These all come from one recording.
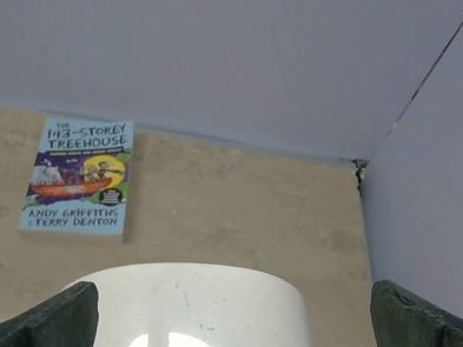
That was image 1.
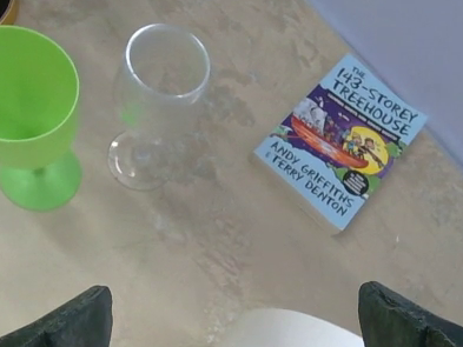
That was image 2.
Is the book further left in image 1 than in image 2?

Yes.

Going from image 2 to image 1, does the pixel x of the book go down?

Yes.

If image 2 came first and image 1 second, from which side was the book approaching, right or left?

Right.

